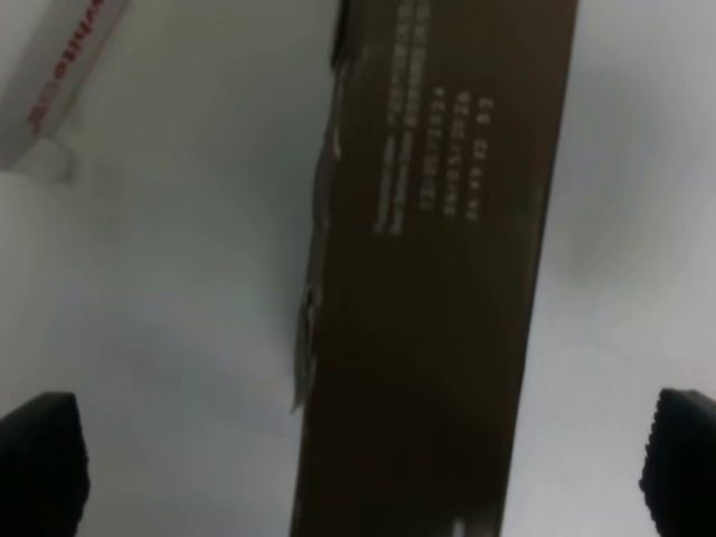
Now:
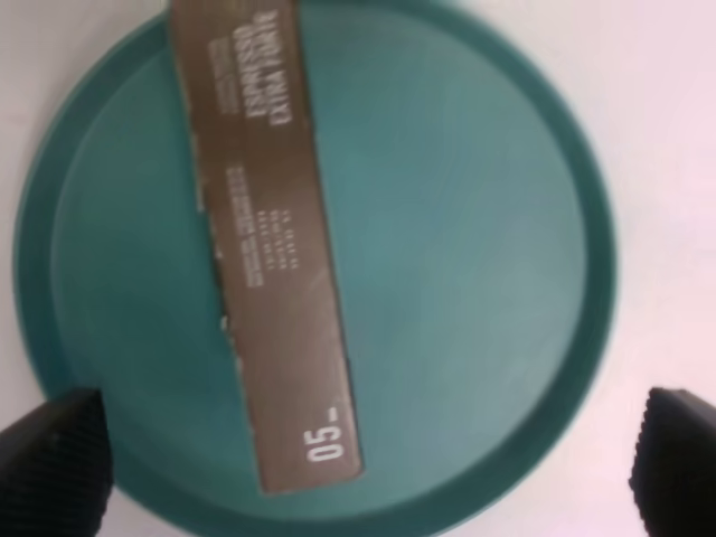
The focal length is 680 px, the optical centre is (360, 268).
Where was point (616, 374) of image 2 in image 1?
out of view
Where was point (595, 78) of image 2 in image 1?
out of view
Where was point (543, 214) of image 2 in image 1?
out of view
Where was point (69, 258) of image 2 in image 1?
out of view
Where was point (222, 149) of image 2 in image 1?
out of view
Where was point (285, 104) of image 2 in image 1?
out of view
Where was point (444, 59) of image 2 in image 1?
out of view
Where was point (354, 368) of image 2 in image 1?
out of view
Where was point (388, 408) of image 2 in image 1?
out of view
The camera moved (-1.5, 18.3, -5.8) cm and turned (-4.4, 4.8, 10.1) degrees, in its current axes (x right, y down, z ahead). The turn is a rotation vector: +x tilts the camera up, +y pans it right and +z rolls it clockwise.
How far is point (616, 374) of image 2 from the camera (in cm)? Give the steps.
Match in image 1: out of view, so can't triangulate
Depth by eye ≈ 28.7 cm
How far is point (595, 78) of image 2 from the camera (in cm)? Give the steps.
Match in image 1: out of view, so can't triangulate
Depth by eye ≈ 25.5 cm
